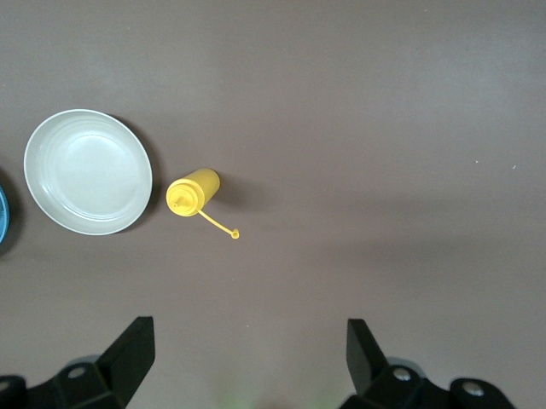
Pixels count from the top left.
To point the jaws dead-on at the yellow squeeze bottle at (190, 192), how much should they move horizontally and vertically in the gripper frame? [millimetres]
The in-plane displacement from the gripper axis to the yellow squeeze bottle at (190, 192) amounts to 88mm left and 49mm up.
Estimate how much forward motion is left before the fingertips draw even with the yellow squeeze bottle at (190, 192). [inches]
9.5in forward.
